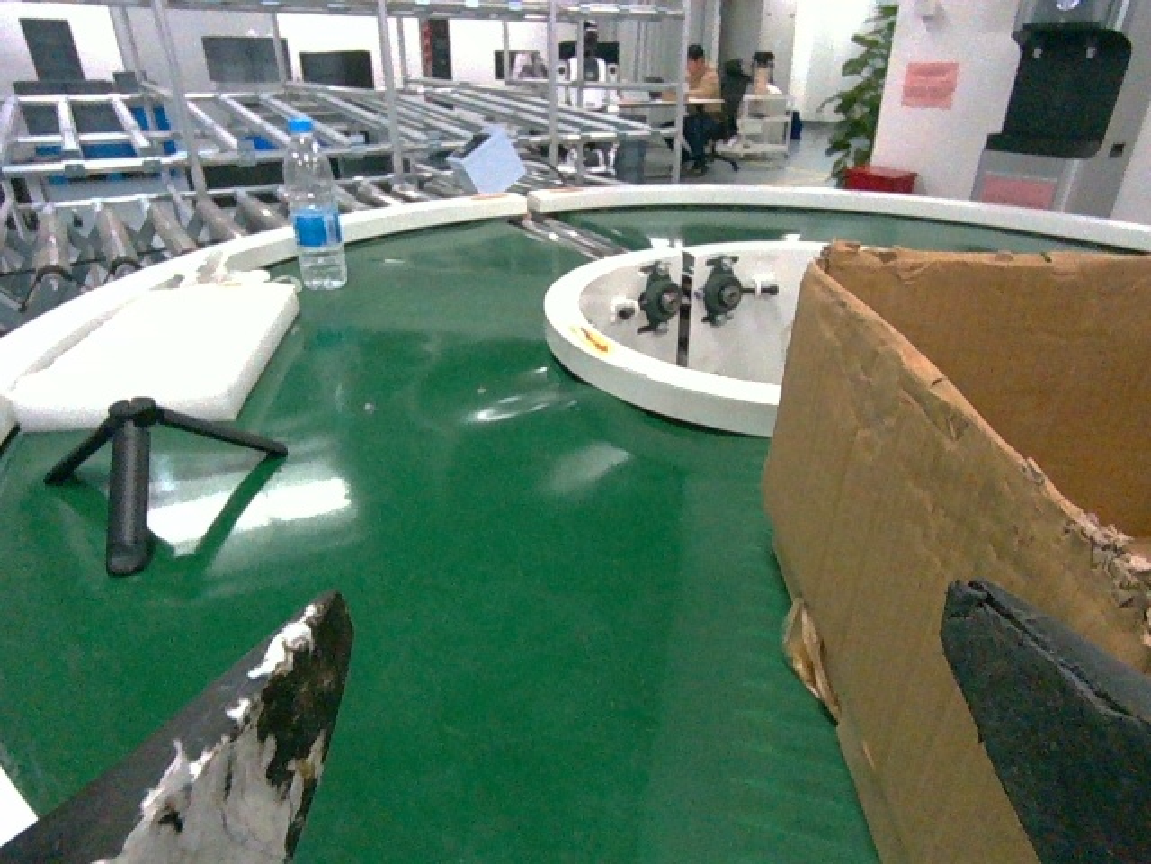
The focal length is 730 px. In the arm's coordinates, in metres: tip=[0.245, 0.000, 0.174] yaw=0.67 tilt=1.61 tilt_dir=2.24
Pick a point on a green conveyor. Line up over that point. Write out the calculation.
Green conveyor: pixel (484, 539)
Where the gripper would land: below the picture
Error right in the picture: about -0.082 m
Error up in the picture: about 0.343 m
Picture right, in the arm's axes = (cos(yaw), sin(yaw)) = (cos(0.67), sin(0.67)) = (0.784, 0.621)
Picture up, in the arm's axes = (-sin(yaw), cos(yaw)) = (-0.621, 0.784)
Move = error right * picture right + error up * picture up = -0.082 * (0.784, 0.621) + 0.343 * (-0.621, 0.784) = (-0.277, 0.218) m
Target = tip + move = (0.245, 0.000) + (-0.277, 0.218) = (-0.032, 0.218) m
Distance to move = sqrt((-0.277)^2 + 0.218^2) = 0.352 m
Lined up already (within 0.02 m)? 0.352 >= 0.02, so no
